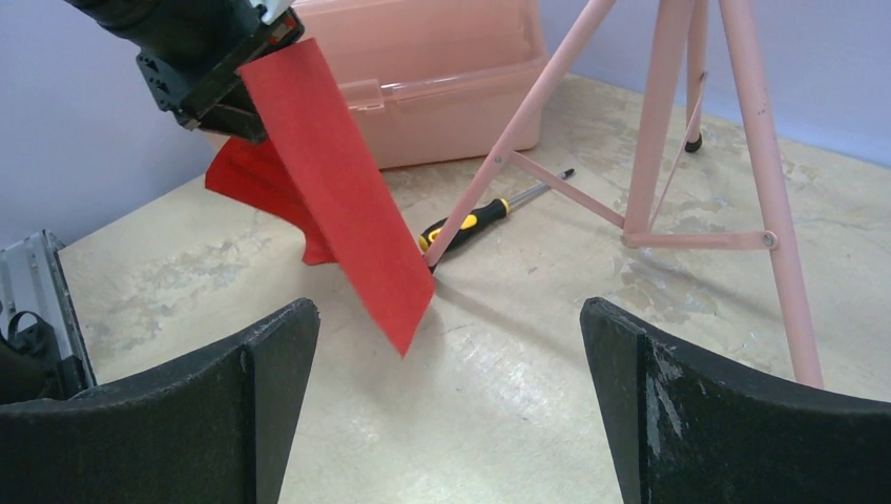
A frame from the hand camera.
1. Along the direction of approach, how far does the stand leg at (790, 282) lie ahead of the tips? Use cm.
7
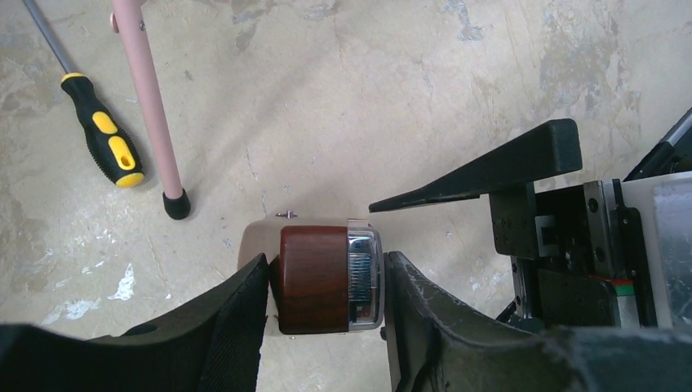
2. Along the direction of approach, how far does the pink tripod leg lie ahead of the tips? Use cm.
11
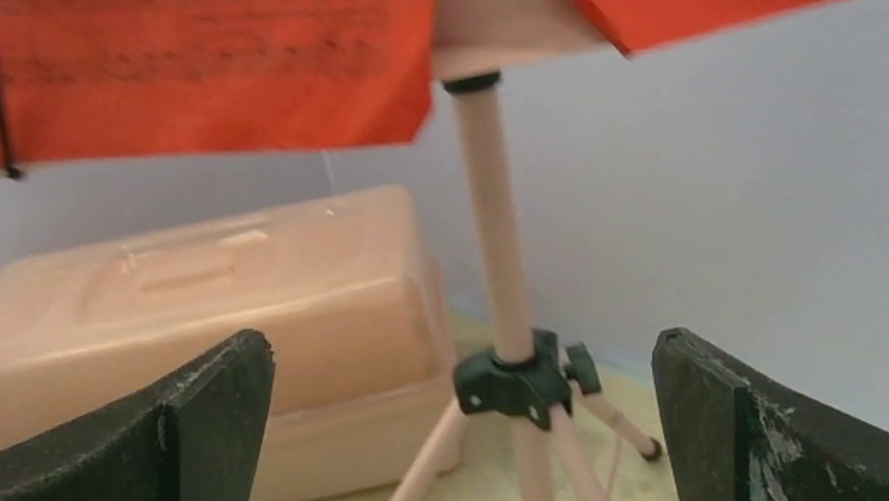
3. Along the direction of approach, how far does the stand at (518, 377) lie ahead of the tips? Use cm.
10
